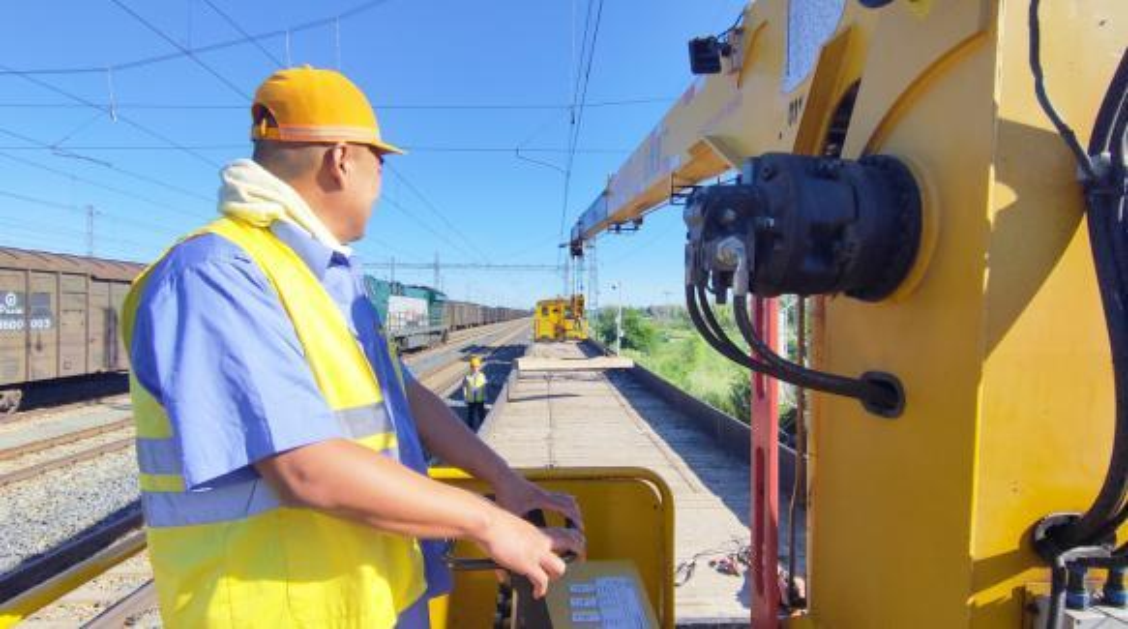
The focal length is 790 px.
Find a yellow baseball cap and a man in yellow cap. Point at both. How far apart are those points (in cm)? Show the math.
Yellow baseball cap: at (314, 109), depth: about 129.3 cm
Man in yellow cap: at (300, 401), depth: about 115.0 cm
Gap in the image plane: about 46.4 cm
Depth gap = 129.3 - 115.0 = 14.3 cm
Total distance = sqrt(gap in the image plane^2 + depth gap^2) = sqrt(46.4^2 + 14.3^2) = 48.6 cm
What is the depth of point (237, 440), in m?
1.128
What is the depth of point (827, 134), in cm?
162.5
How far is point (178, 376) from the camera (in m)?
1.119
